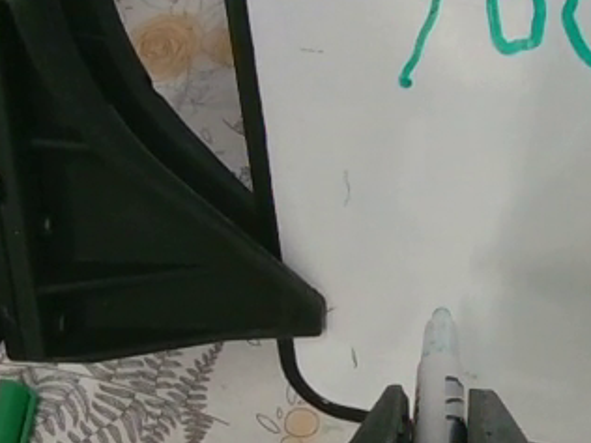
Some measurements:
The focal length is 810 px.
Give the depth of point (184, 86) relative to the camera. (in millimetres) 387
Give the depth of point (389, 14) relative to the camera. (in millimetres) 202
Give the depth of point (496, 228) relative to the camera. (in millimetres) 215
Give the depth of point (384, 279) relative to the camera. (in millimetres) 241
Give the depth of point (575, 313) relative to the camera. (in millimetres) 214
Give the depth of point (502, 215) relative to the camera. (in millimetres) 212
